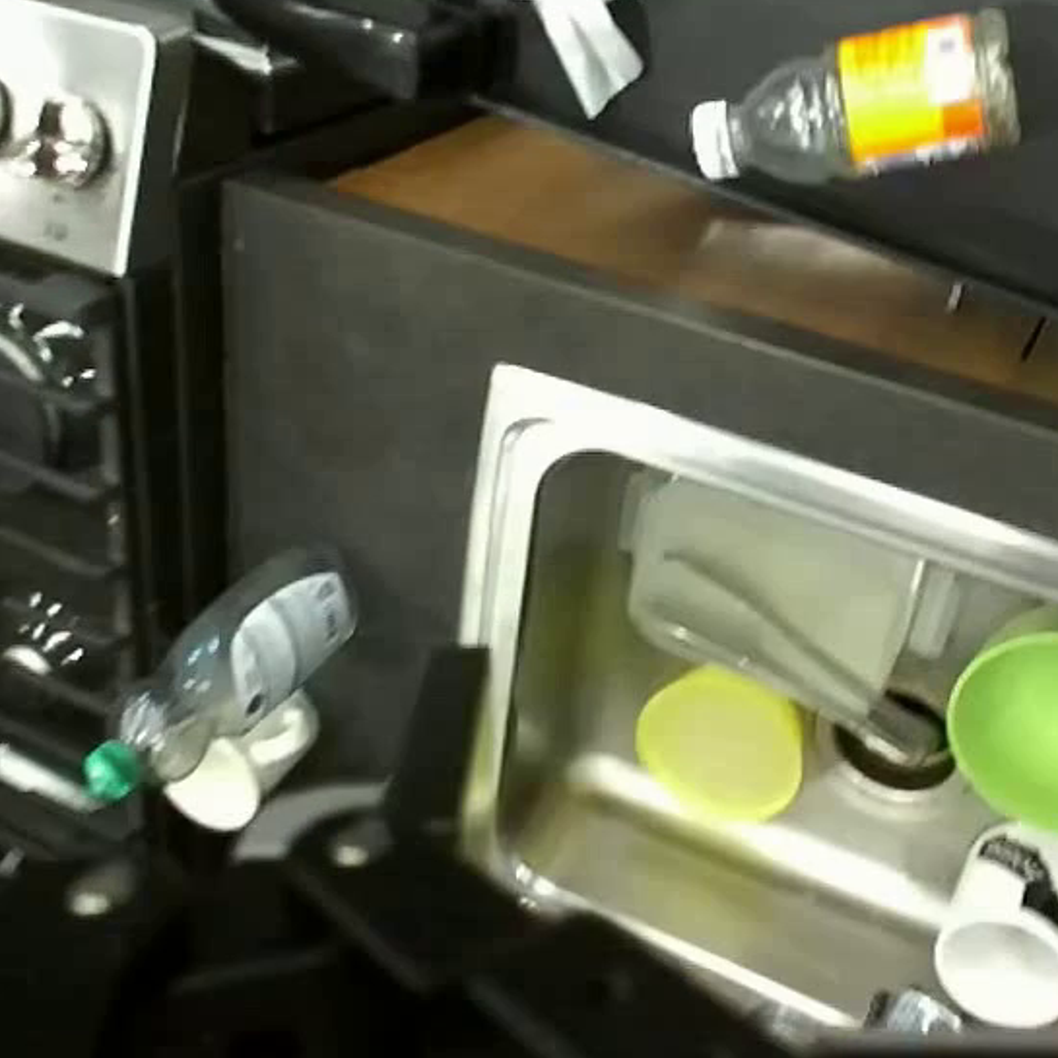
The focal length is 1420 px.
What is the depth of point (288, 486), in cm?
92.9
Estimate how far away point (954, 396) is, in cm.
71.8
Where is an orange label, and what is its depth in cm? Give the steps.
Location: (915, 115)
Edges: (902, 26), (922, 161)
Apparent size = √((922 - 902)² + (161 - 26)²) = 136 px
Real size ≈ 6.1 cm
Distance = focal length · real size / apparent size = 1420 · 6.1 / 136 = 63.7 cm
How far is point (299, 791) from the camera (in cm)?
106.6
